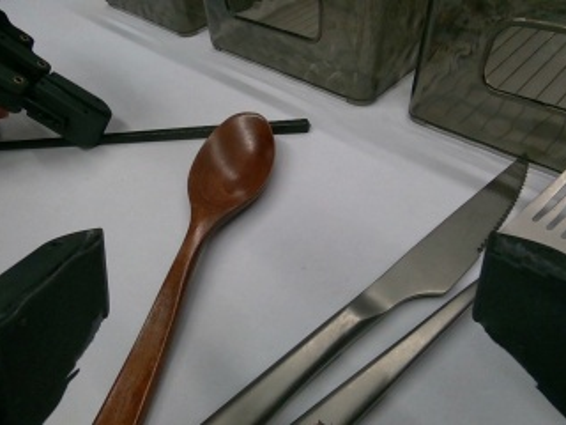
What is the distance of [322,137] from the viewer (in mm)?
216

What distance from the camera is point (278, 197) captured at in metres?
0.188

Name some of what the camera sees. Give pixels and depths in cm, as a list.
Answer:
- knife (414,266): 15.6 cm

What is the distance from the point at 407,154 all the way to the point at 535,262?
13.1cm

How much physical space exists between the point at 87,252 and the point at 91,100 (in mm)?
186

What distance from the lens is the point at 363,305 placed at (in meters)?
0.146

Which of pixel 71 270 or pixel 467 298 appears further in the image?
pixel 467 298

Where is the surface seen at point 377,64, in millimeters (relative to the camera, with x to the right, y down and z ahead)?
(52, -82, 219)

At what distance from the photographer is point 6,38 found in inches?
8.06

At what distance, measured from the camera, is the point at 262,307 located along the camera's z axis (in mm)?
150

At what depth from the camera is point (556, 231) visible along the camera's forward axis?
0.162m

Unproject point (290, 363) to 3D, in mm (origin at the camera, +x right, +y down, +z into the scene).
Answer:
(3, 52, 132)

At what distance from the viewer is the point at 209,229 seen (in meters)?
0.167

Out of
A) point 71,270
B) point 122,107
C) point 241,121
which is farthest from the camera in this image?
point 122,107

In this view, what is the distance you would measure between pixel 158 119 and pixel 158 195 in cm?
7.0

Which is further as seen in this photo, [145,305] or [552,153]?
[552,153]

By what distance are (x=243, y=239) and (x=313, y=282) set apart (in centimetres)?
3.8

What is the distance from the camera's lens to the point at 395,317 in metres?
0.144
